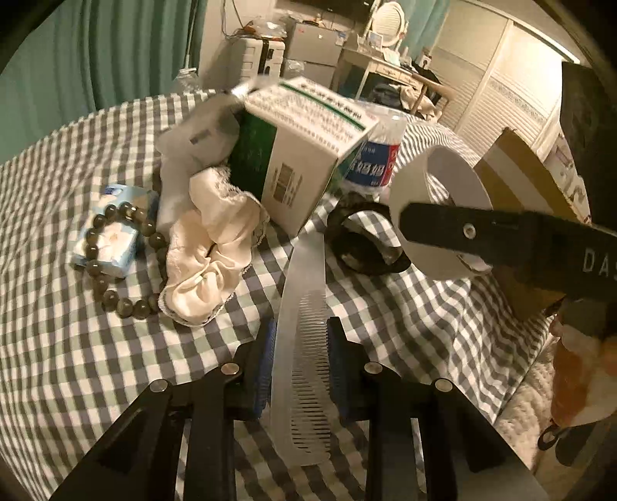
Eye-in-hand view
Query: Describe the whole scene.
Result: A gripper holds a translucent comb above a checked cloth, with a bead bracelet, a cream scrunchie, a green and white box, a bottle and a white roll lying around it. Part of another black device and some fingers can be seen on the right. Behind are teal curtains, a small table with a round mirror, and white closet doors.
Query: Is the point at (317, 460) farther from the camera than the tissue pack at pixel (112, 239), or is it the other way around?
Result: the tissue pack at pixel (112, 239)
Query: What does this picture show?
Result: A black gripper is closed around a pale translucent comb over a black-and-white checked cloth scattered with small everyday items.
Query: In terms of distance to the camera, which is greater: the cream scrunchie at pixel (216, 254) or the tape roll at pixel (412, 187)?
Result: the cream scrunchie
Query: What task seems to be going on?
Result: The gripper seems to be picking up or putting down a comb among the items on the cloth.
